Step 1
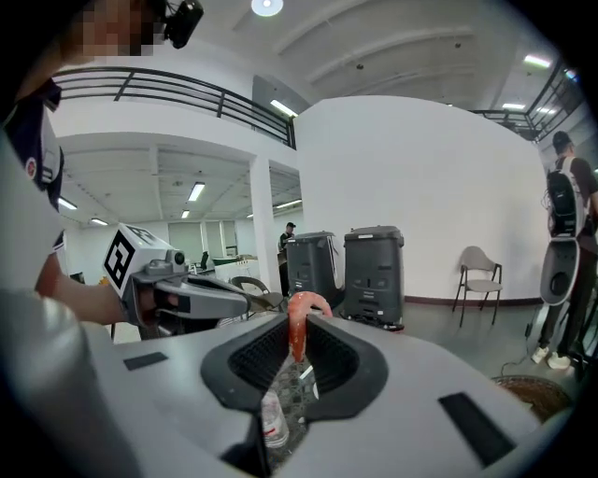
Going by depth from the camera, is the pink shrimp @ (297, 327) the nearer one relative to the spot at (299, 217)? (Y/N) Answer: Y
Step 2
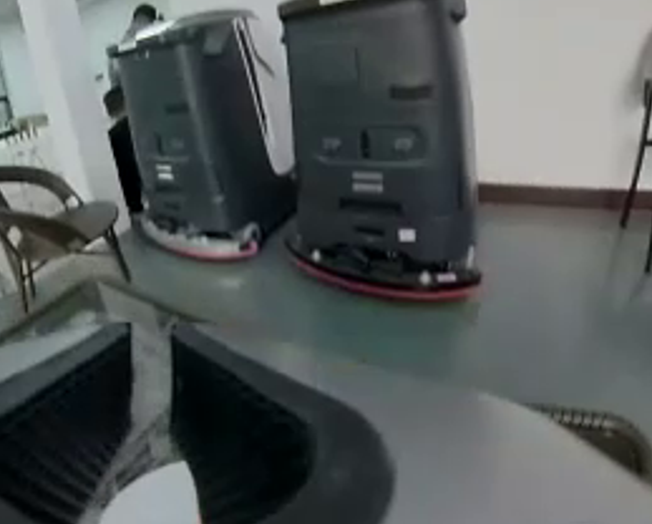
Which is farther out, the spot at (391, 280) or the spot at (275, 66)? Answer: the spot at (275, 66)
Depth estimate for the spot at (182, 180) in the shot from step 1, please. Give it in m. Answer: 2.24 m
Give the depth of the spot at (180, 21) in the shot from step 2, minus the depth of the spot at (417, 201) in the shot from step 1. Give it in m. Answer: -0.21 m
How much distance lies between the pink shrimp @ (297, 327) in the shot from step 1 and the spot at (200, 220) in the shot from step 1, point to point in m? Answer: 6.20 m
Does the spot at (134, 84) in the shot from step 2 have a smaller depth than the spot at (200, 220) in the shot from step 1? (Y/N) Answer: Y
